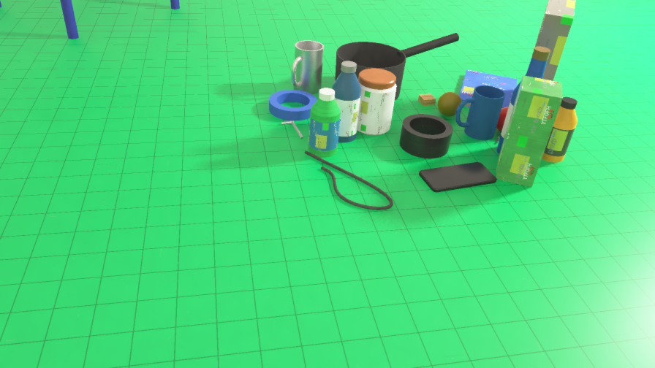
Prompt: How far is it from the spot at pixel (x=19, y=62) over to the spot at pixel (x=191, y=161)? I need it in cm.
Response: Approx. 65.6 centimeters.

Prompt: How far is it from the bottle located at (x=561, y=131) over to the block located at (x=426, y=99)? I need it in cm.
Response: Approx. 33.2 centimeters.

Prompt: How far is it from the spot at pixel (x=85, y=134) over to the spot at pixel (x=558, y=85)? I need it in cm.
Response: Approx. 92.6 centimeters.

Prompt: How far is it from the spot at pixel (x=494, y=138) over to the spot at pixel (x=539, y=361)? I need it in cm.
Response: Approx. 60.3 centimeters.

